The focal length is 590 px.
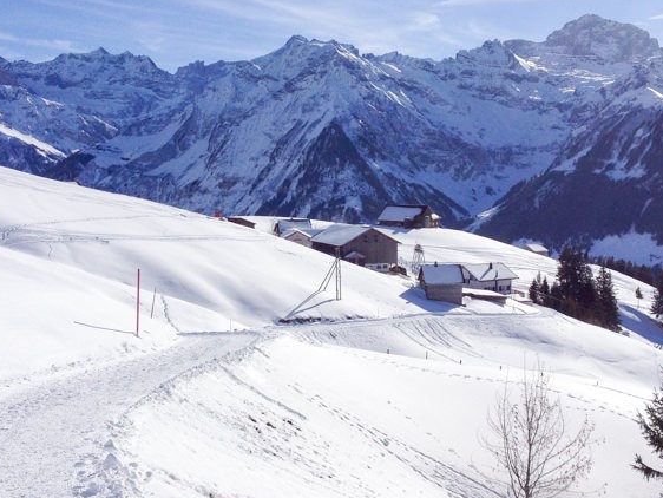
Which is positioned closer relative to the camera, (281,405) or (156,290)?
(281,405)

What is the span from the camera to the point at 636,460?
951 inches

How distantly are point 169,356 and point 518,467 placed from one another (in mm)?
15611

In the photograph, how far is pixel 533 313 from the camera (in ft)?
205

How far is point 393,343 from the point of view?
1840 inches

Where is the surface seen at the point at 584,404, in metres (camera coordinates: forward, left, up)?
(30.96, -13.63, -8.38)

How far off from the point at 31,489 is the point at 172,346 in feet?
60.0

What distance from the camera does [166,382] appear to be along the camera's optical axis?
68.3ft

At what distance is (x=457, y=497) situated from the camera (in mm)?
20151

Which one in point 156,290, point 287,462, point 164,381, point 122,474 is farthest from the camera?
point 156,290

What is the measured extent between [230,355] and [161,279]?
78.9ft

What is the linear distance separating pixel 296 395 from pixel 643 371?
4152 cm

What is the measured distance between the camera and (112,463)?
1304 cm

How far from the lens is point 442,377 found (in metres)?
32.8

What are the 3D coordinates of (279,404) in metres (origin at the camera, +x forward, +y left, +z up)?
(22.13, 1.92, -5.79)

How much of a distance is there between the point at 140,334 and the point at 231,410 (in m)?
12.9

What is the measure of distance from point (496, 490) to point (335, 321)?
95.4 feet

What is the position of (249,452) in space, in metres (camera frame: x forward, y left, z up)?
(17.13, 2.33, -5.85)

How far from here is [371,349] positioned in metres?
44.7

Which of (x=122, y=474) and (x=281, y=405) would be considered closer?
(x=122, y=474)

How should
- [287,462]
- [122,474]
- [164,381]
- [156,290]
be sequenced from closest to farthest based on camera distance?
[122,474] → [287,462] → [164,381] → [156,290]

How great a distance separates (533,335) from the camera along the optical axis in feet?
182
